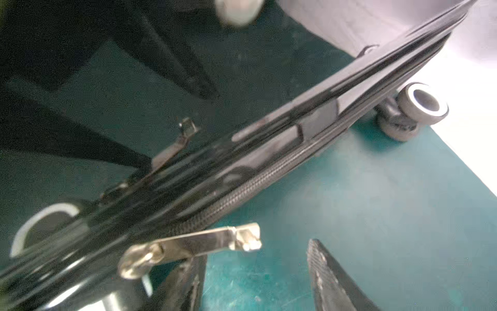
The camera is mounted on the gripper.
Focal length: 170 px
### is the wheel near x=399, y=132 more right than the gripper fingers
Yes.

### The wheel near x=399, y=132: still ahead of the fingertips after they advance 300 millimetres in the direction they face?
No.

